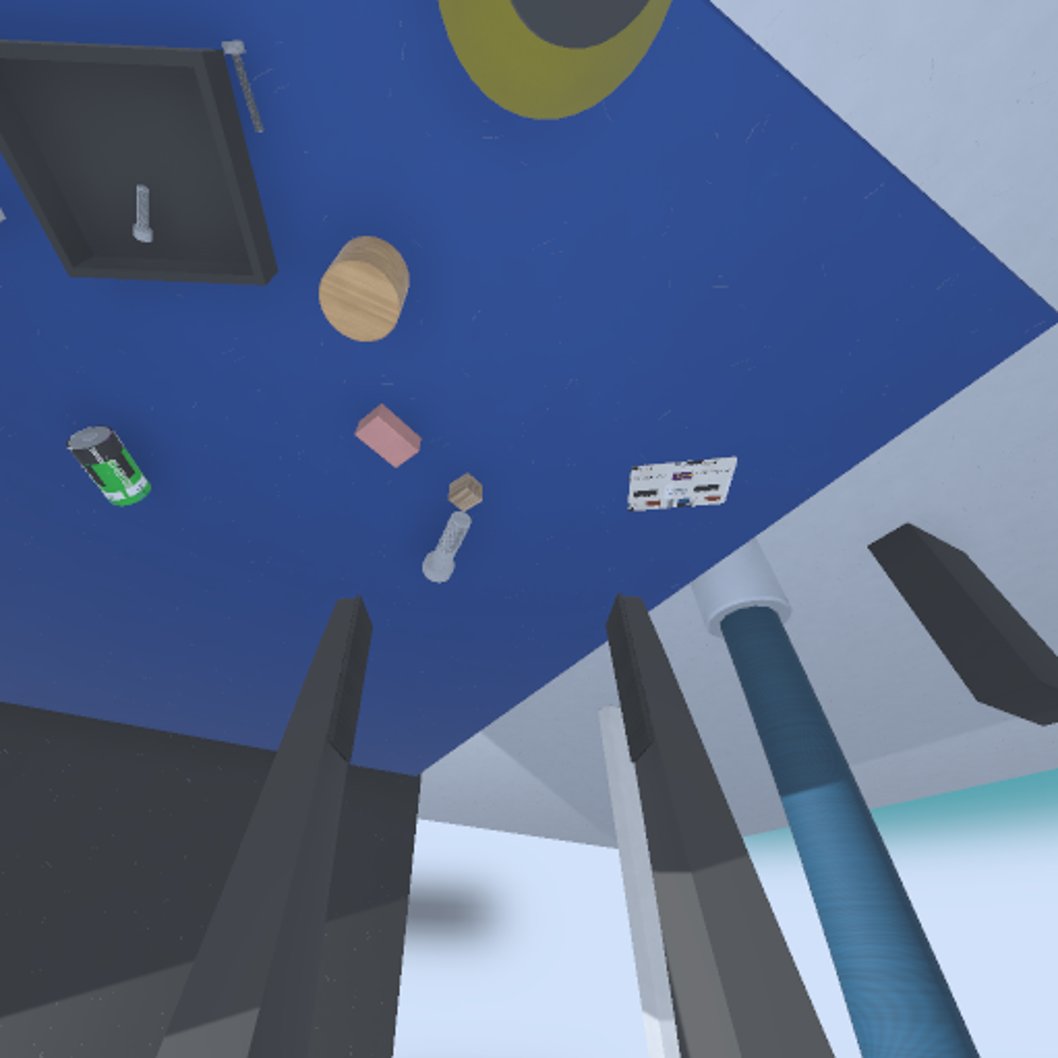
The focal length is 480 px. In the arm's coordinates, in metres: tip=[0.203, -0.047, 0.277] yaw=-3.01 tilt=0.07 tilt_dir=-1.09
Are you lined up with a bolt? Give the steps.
Bolt: pixel (239, 67)
Where the gripper would land: (493, 287)
Error right in the picture ≈ -0.123 m
Error up in the picture ≈ 0.105 m
Picture right, in the arm's axes = (cos(yaw), sin(yaw)) = (cos(-3.01), sin(-3.01)) = (-0.991, -0.131)
Picture up, in the arm's axes = (-sin(yaw), cos(yaw)) = (0.131, -0.991)
Move = error right × picture right + error up × picture up = -0.123 × (-0.991, -0.131) + 0.105 × (0.131, -0.991) = (0.136, -0.088) m
New position = tip + move = (0.203, -0.047) + (0.136, -0.088) = (0.339, -0.135) m
Length of the move = √(0.136² + (-0.088)²) = 0.162 m
Lined up (within 0.02 m)? 0.162 ≥ 0.02, so no
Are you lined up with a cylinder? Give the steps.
Cylinder: pixel (365, 288)
Where the gripper would land: (493, 287)
Error right in the picture ≈ -0.072 m
Error up in the picture ≈ 0.016 m
Picture right, in the arm's axes = (cos(yaw), sin(yaw)) = (cos(-3.01), sin(-3.01)) = (-0.991, -0.131)
Picture up, in the arm's axes = (-sin(yaw), cos(yaw)) = (0.131, -0.991)
Move = error right × picture right + error up × picture up = -0.072 × (-0.991, -0.131) + 0.016 × (0.131, -0.991) = (0.073, -0.006) m
New position = tip + move = (0.203, -0.047) + (0.073, -0.006) = (0.276, -0.053) m
Length of the move = √(0.073² + (-0.006)²) = 0.073 m
Lined up (within 0.02 m)? 0.073 ≥ 0.02, so no
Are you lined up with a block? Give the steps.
Block: pixel (388, 435)
Where the gripper would land: (493, 287)
Error right in the picture ≈ -0.081 m
Error up in the picture ≈ -0.103 m
Picture right, in the arm's axes = (cos(yaw), sin(yaw)) = (cos(-3.01), sin(-3.01)) = (-0.991, -0.131)
Picture up, in the arm's axes = (-sin(yaw), cos(yaw)) = (0.131, -0.991)
Move = error right × picture right + error up × picture up = -0.081 × (-0.991, -0.131) + (-0.103) × (0.131, -0.991) = (0.067, 0.113) m
New position = tip + move = (0.203, -0.047) + (0.067, 0.113) = (0.270, 0.066) m
Length of the move = √(0.067² + 0.113²) = 0.131 m
Lined up (within 0.02 m)? 0.131 ≥ 0.02, so no
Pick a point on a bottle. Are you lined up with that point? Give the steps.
Bottle: pixel (555, 5)
Where the gripper would land: (493, 287)
Error right in the picture ≈ 0.012 m
Error up in the picture ≈ 0.118 m
Picture right, in the arm's axes = (cos(yaw), sin(yaw)) = (cos(-3.01), sin(-3.01)) = (-0.991, -0.131)
Picture up, in the arm's axes = (-sin(yaw), cos(yaw)) = (0.131, -0.991)
Move = error right × picture right + error up × picture up = 0.012 × (-0.991, -0.131) + 0.118 × (0.131, -0.991) = (0.004, -0.119) m
New position = tip + move = (0.203, -0.047) + (0.004, -0.119) = (0.207, -0.166) m
Length of the move = √(0.004² + (-0.119)²) = 0.119 m
Lined up (within 0.02 m)? 0.119 ≥ 0.02, so no
